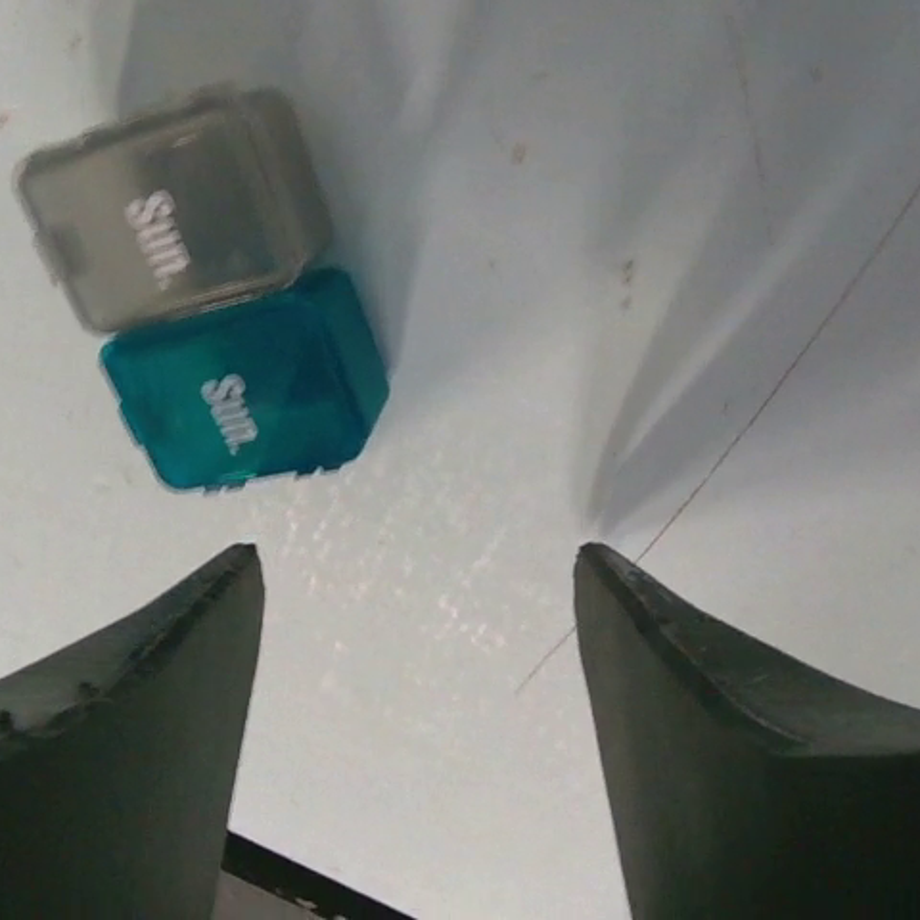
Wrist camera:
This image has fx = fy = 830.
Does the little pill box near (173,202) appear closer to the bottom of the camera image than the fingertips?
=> no
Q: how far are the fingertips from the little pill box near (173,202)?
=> 7.2 centimetres
